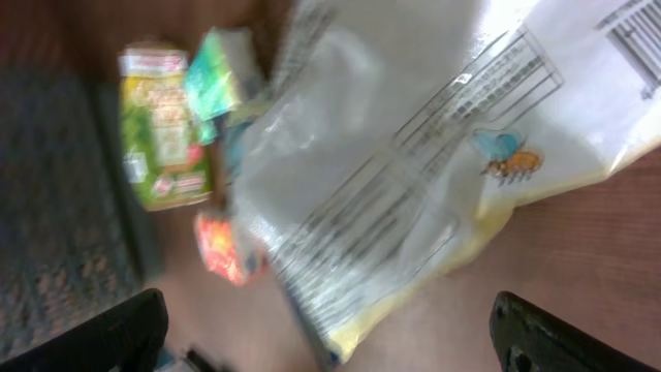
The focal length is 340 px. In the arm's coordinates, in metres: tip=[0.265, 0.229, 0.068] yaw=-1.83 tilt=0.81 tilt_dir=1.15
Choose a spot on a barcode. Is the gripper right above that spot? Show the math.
Barcode: pixel (634, 36)
Spot straight below the gripper: (452, 228)
Gap right in the picture: about 0.044 m
Gap up in the picture: about 0.074 m
Picture right, in the arm's axes = (cos(yaw), sin(yaw)) = (cos(-1.83), sin(-1.83)) = (-0.256, -0.967)
Picture up, in the arm's axes = (-sin(yaw), cos(yaw)) = (0.967, -0.256)
Move = gap right * picture right + gap up * picture up = 0.044 * (-0.256, -0.967) + 0.074 * (0.967, -0.256) = (0.060, -0.061) m
New position = tip + move = (0.265, 0.229) + (0.060, -0.061) = (0.325, 0.168) m
Distance to move = sqrt(0.060^2 + (-0.061)^2) = 0.086 m
Lined up (within 0.02 m)? 0.086 >= 0.02, so no
